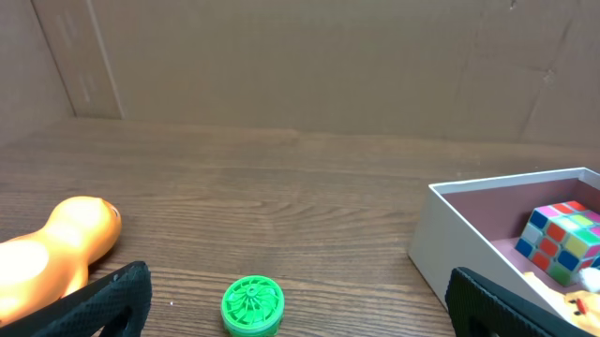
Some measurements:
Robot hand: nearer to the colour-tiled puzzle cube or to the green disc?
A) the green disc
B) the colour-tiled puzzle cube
A
